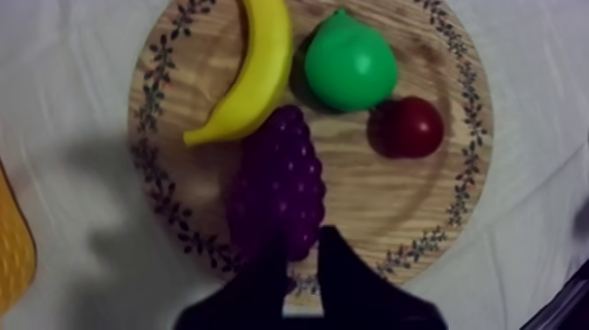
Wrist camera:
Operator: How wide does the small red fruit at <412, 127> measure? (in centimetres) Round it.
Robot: approximately 5 cm
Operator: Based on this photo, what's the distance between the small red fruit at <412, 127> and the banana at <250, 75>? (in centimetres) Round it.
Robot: approximately 13 cm
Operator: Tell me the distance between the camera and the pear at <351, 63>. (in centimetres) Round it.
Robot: approximately 22 cm
